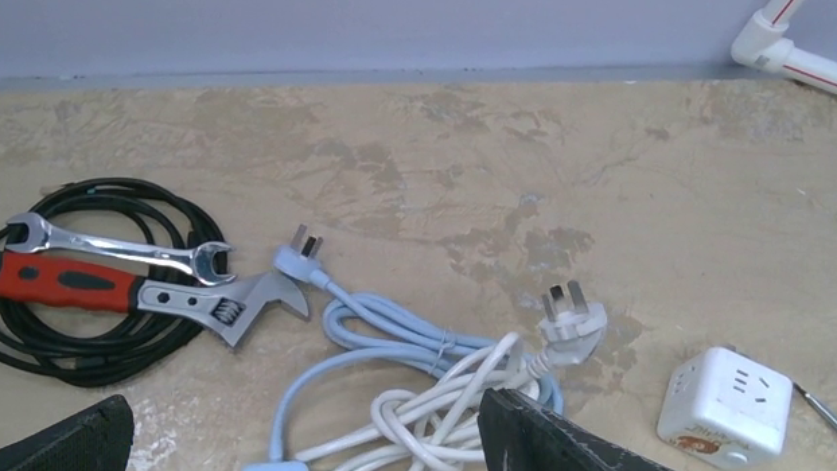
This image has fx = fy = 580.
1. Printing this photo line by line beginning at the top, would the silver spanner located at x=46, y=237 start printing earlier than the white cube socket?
Yes
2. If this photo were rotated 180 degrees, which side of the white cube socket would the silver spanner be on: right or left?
Right
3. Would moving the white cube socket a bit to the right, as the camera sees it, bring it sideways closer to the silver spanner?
No
